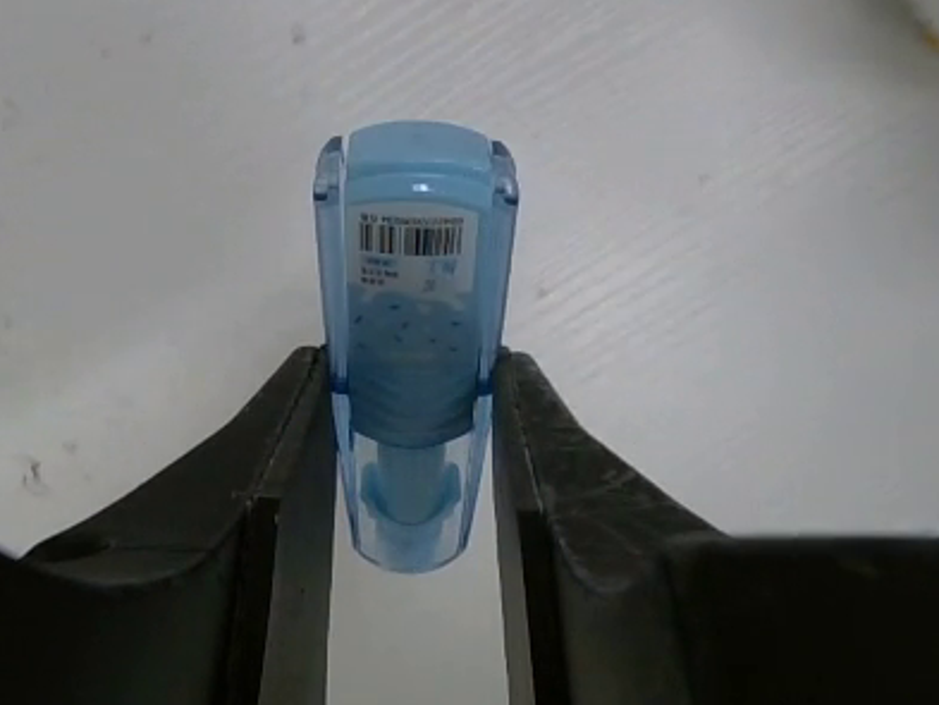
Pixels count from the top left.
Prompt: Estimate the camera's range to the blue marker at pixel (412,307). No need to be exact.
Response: Somewhere near 5in.

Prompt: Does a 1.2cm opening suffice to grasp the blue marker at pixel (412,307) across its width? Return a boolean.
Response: False

